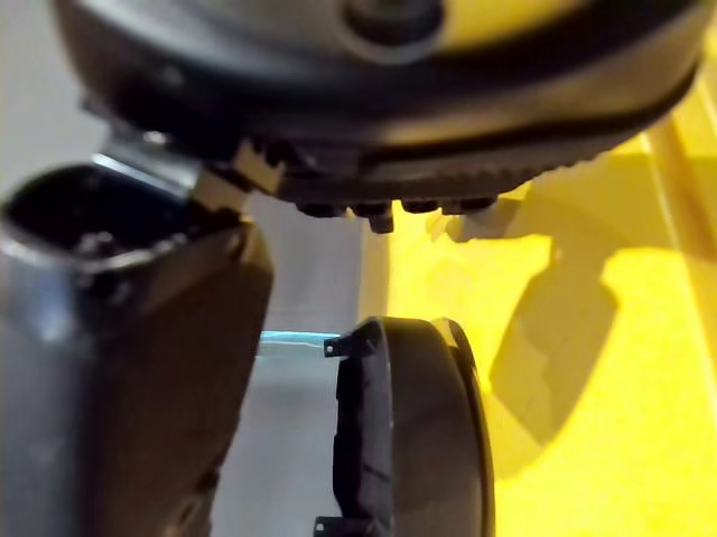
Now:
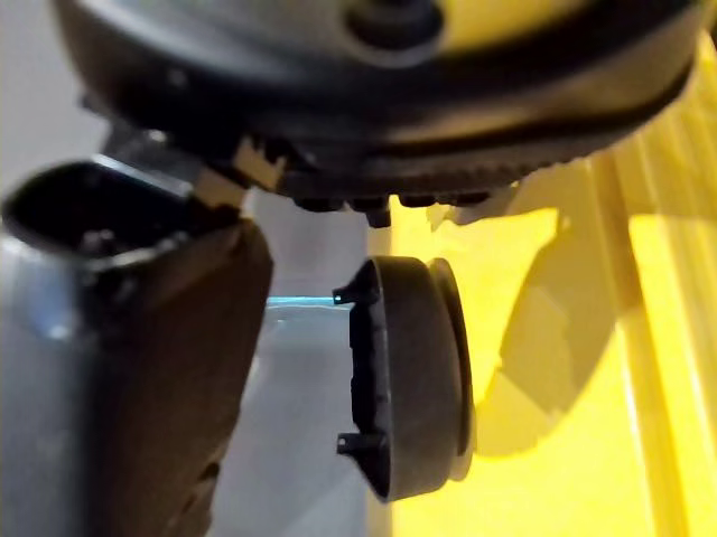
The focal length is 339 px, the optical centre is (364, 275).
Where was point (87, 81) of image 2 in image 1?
on the gripper
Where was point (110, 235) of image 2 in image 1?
on the gripper
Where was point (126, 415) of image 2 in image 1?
on the gripper
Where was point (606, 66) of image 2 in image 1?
on the gripper
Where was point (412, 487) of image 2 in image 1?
out of view
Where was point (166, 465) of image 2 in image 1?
on the gripper
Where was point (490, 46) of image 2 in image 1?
on the gripper
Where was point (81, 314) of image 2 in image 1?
on the gripper
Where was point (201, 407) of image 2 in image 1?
on the gripper
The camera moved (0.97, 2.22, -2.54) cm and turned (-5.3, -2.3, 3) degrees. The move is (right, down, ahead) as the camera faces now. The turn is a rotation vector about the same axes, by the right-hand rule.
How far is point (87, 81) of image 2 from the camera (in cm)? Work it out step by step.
Match in image 1: it moves with the camera, so can't triangulate
Estimated depth ≈ 5.2 cm
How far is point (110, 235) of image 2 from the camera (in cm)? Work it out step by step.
Match in image 1: it moves with the camera, so can't triangulate
Estimated depth ≈ 4.3 cm
